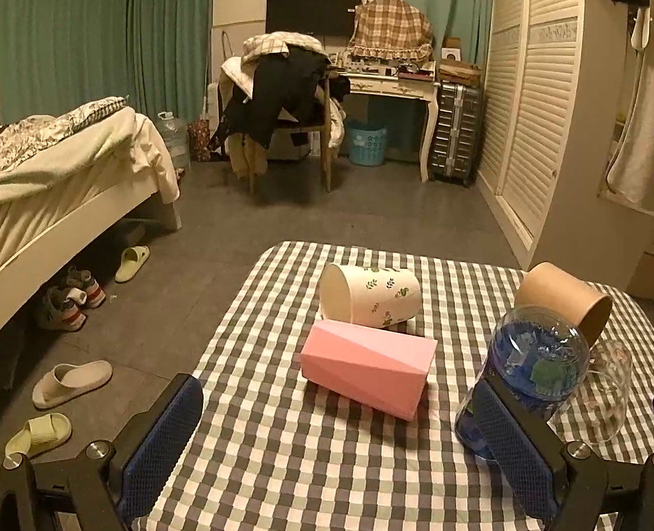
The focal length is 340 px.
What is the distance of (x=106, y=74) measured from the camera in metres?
2.42

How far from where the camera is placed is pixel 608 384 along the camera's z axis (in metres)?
0.26

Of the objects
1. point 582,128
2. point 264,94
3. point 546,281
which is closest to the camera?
point 546,281

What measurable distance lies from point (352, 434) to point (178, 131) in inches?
108.08

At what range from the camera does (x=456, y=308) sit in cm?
36.9

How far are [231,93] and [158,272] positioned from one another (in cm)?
106.5

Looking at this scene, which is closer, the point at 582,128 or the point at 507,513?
the point at 507,513

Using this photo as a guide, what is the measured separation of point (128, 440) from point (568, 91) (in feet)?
5.21

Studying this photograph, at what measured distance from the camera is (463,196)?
214.3 cm

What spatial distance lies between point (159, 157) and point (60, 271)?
2.090ft

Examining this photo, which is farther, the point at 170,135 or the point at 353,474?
the point at 170,135

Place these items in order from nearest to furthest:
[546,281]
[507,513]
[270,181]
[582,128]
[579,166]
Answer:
1. [507,513]
2. [546,281]
3. [582,128]
4. [579,166]
5. [270,181]

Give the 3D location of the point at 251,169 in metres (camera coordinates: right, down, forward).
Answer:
(-0.441, -0.563, 1.931)

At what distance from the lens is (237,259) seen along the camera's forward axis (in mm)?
1394

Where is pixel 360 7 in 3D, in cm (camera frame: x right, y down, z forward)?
(23.2, -196.0, 205.2)

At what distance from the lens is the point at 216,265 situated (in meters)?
1.35

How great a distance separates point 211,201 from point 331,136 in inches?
31.10

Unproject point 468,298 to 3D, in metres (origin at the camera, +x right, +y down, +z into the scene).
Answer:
(0.169, 0.038, 0.386)

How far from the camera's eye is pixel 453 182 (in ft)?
7.73

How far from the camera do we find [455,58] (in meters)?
2.12

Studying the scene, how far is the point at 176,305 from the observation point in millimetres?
1133

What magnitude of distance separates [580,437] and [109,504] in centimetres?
33.7

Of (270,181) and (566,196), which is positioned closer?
(566,196)
